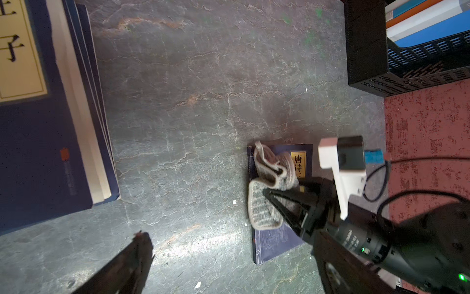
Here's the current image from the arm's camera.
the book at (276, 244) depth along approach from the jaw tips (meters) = 0.13
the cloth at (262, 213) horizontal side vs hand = right
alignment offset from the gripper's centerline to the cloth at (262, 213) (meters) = right 0.05, down 0.13
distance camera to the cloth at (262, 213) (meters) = 0.28
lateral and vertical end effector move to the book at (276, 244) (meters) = right 0.08, down 0.19
